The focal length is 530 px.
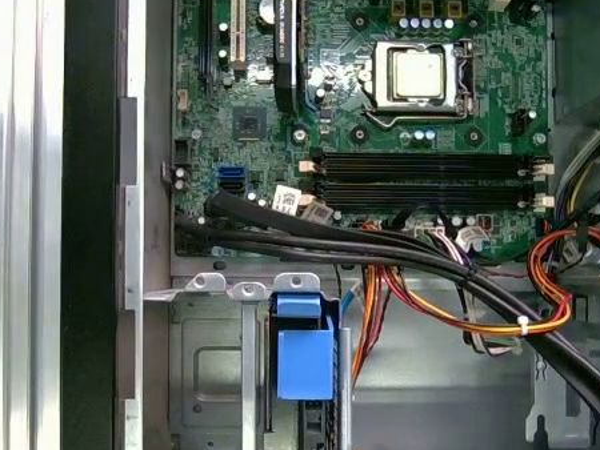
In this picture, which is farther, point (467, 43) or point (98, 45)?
point (467, 43)

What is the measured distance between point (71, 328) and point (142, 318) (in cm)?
2.3

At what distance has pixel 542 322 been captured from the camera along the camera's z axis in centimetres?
25.4

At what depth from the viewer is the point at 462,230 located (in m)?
0.328

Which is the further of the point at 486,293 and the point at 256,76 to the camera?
the point at 256,76

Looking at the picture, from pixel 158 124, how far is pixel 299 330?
176 millimetres

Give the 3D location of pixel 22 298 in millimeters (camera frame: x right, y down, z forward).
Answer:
(-186, 50, 348)

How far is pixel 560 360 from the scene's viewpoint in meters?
0.252

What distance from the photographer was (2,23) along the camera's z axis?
1.204ft

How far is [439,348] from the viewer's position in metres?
0.349

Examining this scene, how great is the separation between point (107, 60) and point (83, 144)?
30mm

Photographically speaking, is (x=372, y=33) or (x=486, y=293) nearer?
(x=486, y=293)

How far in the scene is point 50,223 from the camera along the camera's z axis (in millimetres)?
353

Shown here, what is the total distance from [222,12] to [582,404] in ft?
1.058

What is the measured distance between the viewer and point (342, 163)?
0.338 m

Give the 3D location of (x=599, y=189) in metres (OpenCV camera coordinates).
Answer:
(0.188, -0.022, 0.331)

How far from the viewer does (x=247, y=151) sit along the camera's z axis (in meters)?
0.342

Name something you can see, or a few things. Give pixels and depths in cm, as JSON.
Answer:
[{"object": "disk", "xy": [302, 344], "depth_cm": 19.4}]
